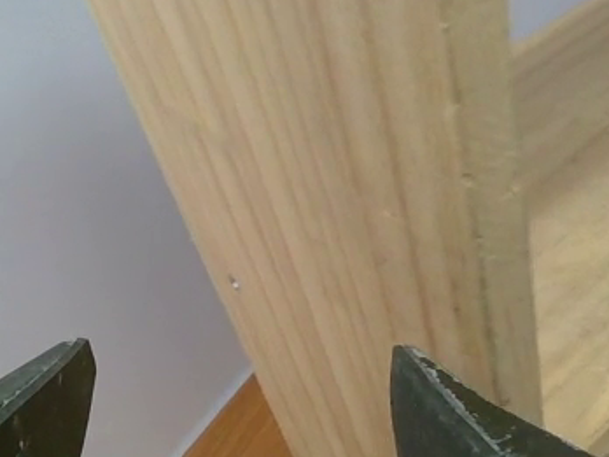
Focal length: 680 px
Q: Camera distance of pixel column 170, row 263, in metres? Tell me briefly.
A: About 0.472 metres from the camera.
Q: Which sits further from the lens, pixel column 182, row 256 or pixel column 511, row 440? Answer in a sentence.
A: It would be pixel column 182, row 256.
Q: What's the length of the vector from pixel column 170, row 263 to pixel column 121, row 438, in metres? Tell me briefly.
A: Around 0.125 metres, point to point.
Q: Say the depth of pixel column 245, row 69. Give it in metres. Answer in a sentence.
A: Its depth is about 0.181 metres.
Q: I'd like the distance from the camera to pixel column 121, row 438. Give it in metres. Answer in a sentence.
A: It's about 0.460 metres away.
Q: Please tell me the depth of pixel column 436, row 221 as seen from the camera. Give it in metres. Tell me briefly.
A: Estimated at 0.141 metres.
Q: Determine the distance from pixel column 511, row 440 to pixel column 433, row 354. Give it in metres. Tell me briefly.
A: roughly 0.086 metres
